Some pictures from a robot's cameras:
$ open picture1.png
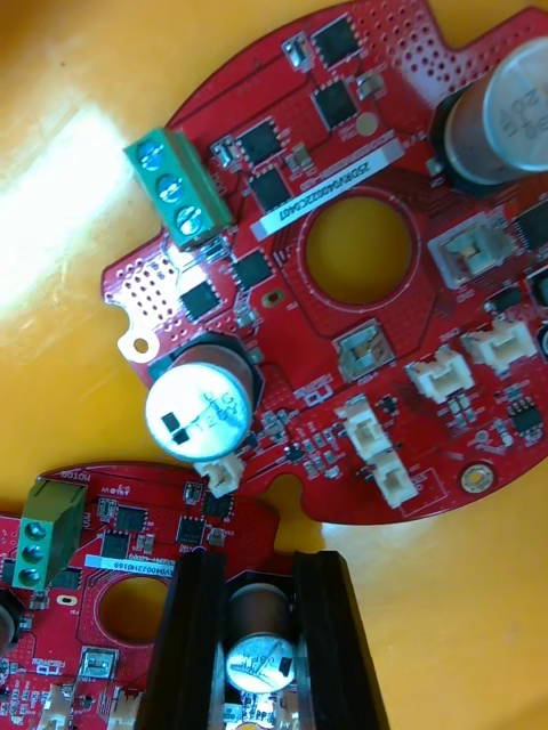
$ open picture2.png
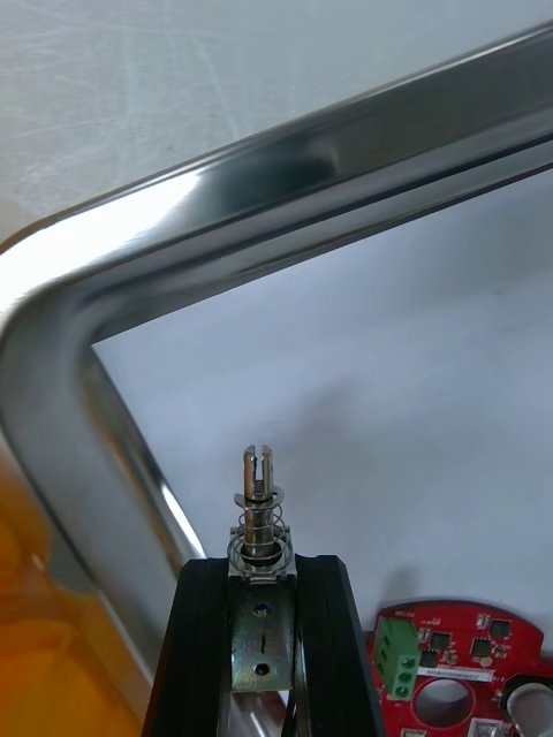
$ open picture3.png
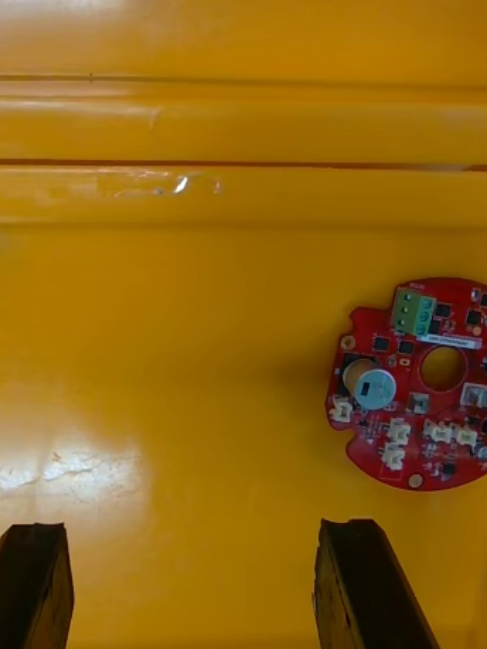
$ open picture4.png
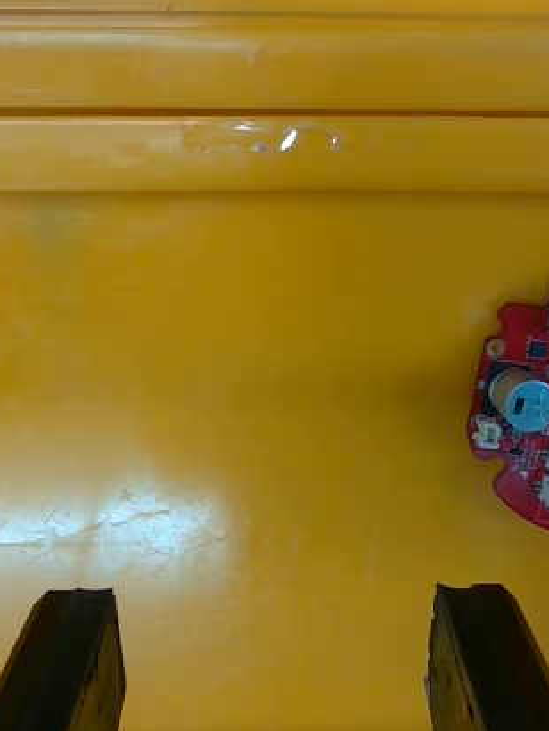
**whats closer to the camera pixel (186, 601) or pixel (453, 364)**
Of the two, pixel (186, 601) and pixel (453, 364), the one nearest the camera is pixel (453, 364).

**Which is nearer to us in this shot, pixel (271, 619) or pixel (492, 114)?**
Checking pixel (271, 619) against pixel (492, 114), the one with less depth is pixel (492, 114).

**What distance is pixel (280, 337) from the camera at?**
Relative to the camera, pixel (280, 337) sits at a depth of 22.4 centimetres.

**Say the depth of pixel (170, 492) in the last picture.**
Pixel (170, 492) in the last picture sits 24.8 centimetres from the camera.

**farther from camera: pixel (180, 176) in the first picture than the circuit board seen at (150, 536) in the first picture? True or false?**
False

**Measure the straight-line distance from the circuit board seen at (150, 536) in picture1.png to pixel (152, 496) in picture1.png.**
The real-world distance between the circuit board seen at (150, 536) in picture1.png and pixel (152, 496) in picture1.png is approximately 1.0 centimetres.

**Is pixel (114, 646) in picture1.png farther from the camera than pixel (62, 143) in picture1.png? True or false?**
True

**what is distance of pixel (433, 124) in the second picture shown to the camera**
The camera sees pixel (433, 124) in the second picture shown at a depth of 7.5 centimetres.

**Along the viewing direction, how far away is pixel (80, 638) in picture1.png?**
The distance from the camera to pixel (80, 638) in picture1.png comes out to 10.3 centimetres.

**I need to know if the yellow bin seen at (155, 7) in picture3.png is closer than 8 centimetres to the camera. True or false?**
False

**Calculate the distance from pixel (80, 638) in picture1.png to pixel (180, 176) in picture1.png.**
The straight-line distance between pixel (80, 638) in picture1.png and pixel (180, 176) in picture1.png is 10.5 centimetres.

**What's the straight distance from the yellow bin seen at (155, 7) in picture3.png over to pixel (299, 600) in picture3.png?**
The vector from the yellow bin seen at (155, 7) in picture3.png to pixel (299, 600) in picture3.png has a length of 27.4 centimetres.

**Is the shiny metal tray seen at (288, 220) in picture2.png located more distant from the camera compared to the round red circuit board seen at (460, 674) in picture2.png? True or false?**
False

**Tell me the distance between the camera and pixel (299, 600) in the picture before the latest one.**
Along the camera's viewing axis, pixel (299, 600) in the picture before the latest one is 29.0 centimetres out.

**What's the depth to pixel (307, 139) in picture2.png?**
From where the picture was taken, pixel (307, 139) in picture2.png is about 7.6 centimetres away.

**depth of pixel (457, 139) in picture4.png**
From the lens, pixel (457, 139) in picture4.png is about 13.6 centimetres away.

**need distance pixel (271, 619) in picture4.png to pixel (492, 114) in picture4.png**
The actual distance between pixel (271, 619) in picture4.png and pixel (492, 114) in picture4.png is close to 20.4 centimetres.

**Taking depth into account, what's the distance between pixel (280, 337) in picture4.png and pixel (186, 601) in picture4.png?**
Between pixel (280, 337) in picture4.png and pixel (186, 601) in picture4.png, the distance is 11.0 centimetres.

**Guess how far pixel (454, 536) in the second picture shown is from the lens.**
From where the picture was taken, pixel (454, 536) in the second picture shown is about 13.5 centimetres away.

